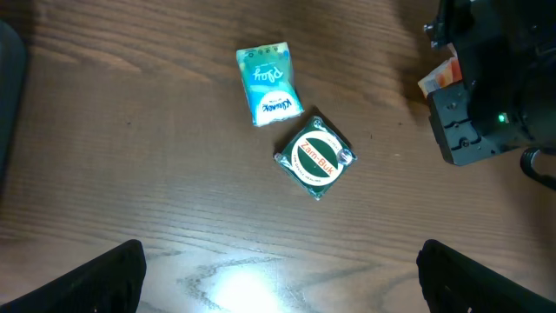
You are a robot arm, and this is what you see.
Input: I'm curious how wide the teal tissue pack is. No need to be exact.
Output: ~5cm
Input: Does the green Zam-Buk tin have a width larger than 2.7cm? Reply YES or NO.
Output: YES
Input: At what distance from the camera does the teal tissue pack appear? No need to be exact.
Output: ~27cm
Input: wondering how long the teal tissue pack is
No need to be exact.
Output: ~7cm
